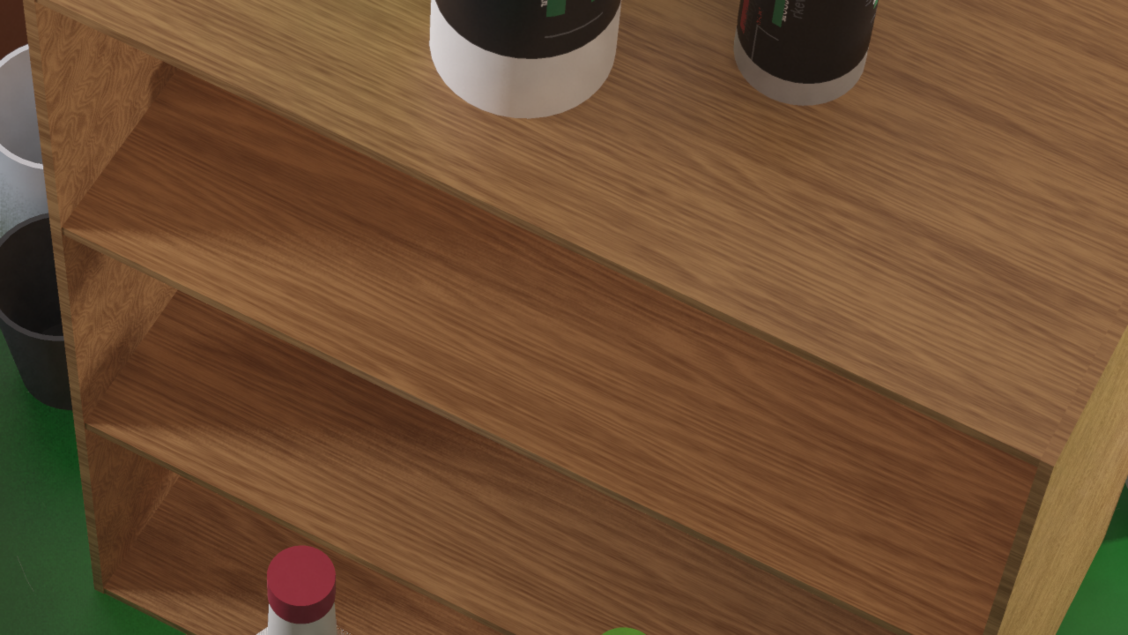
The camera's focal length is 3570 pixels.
Seen from the camera, the spot at pixel (x=157, y=472) lies at a depth of 1.88 m.
The spot at pixel (x=398, y=145) sits 1.42 m from the camera.
The spot at pixel (x=843, y=21) and the spot at pixel (x=488, y=309) sit about 0.26 m from each other.
The camera sees the spot at pixel (x=677, y=242) at a depth of 1.41 m.
